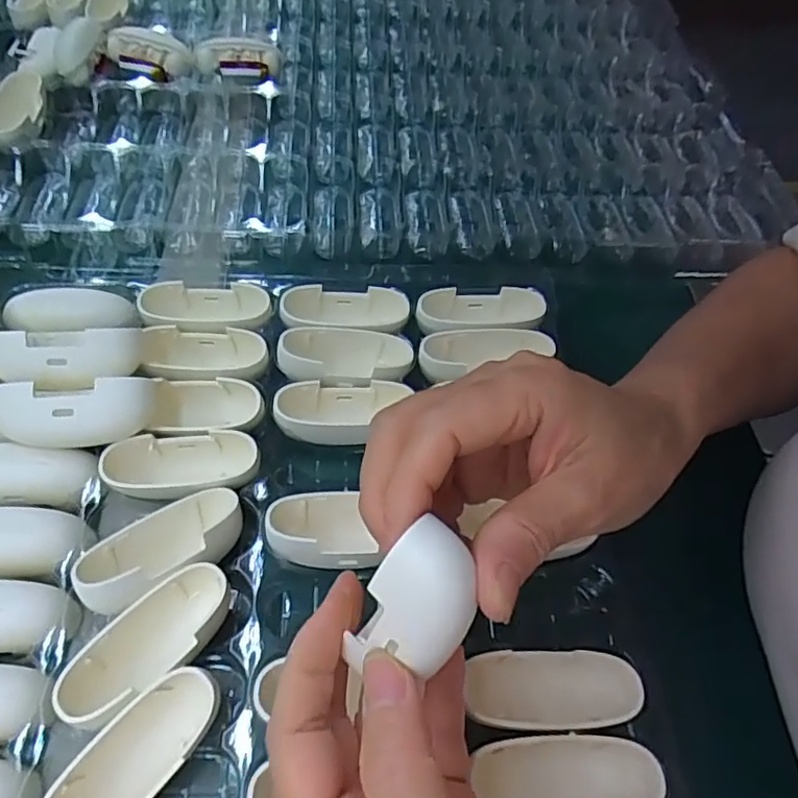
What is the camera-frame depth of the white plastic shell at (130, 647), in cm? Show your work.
Edge pixels: (54, 713), (227, 579)
Actual span parallel to the image plane ~ 8.4 cm
Span in the image = sqrt((227 - 54)**2 + (713 - 579)**2) = 219 px
Focal length ~ 600 px
Distance = focal length * actual span / span in the image = 600 * 8.4 / 219 = 23.0 cm
